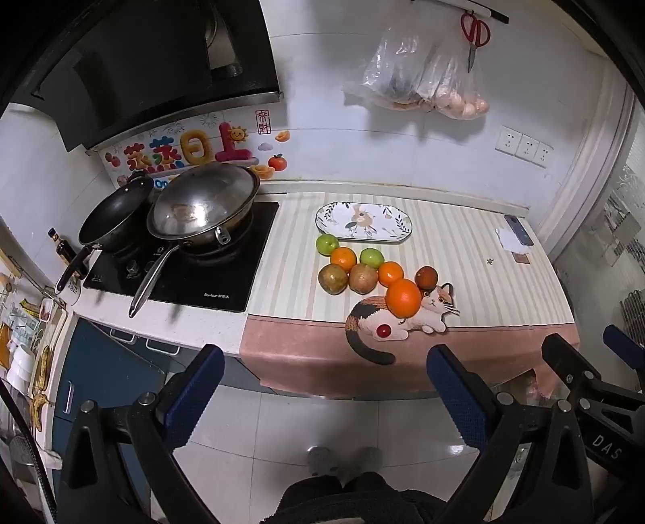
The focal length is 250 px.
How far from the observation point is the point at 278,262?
628 millimetres

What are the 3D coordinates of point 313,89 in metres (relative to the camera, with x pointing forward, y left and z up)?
(0.533, 0.027, 0.496)

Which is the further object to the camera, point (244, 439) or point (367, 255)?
point (244, 439)

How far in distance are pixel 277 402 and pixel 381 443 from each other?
54.8 centimetres

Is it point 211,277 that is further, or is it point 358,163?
point 358,163

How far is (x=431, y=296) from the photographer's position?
0.558 meters

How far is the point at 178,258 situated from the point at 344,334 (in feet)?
1.694

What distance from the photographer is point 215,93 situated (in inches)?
18.33

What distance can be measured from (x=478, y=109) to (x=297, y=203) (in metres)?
0.625

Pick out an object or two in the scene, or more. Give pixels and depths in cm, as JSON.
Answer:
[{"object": "black pan", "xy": [117, 215], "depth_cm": 67.8}, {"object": "empty oval patterned plate", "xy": [363, 223], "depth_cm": 70.4}, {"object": "dark brown fruit", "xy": [426, 277], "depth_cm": 54.1}, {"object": "wok", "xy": [203, 206], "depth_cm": 49.7}]

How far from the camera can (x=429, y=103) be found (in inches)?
17.34

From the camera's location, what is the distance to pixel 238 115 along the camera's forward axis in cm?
59.6

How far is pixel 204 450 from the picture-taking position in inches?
35.62

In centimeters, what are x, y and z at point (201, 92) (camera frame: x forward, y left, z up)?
(45.9, 32.0, 47.4)

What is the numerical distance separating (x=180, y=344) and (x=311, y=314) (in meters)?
0.319

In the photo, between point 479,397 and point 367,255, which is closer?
point 479,397

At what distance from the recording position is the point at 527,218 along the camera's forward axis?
2.476 ft

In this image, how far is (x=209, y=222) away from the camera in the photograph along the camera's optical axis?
495 mm
